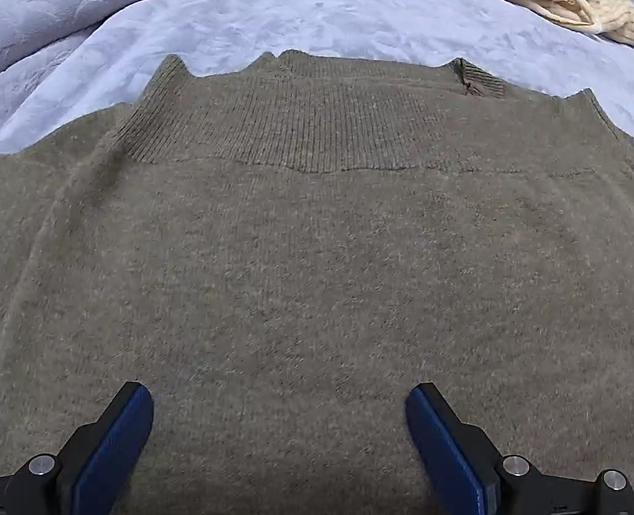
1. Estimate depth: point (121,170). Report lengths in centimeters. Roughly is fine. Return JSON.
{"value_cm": 16}
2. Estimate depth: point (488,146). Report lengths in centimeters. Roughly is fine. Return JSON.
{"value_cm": 20}
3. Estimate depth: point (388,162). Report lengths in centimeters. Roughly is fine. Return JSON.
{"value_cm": 18}
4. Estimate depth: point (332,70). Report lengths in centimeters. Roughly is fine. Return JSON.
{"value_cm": 22}
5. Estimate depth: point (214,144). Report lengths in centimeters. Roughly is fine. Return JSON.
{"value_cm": 18}
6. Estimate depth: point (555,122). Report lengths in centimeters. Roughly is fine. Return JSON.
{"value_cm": 23}
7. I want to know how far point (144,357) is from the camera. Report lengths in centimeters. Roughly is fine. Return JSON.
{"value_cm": 11}
